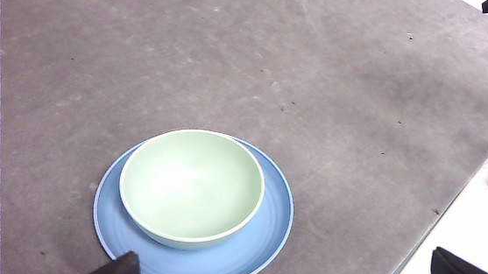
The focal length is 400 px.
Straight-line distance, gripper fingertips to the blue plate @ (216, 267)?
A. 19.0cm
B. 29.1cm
B
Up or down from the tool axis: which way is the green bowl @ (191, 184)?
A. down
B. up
A
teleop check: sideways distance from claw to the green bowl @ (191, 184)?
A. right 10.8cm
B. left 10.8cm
B
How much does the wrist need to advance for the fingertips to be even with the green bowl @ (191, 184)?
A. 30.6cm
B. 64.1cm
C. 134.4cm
A
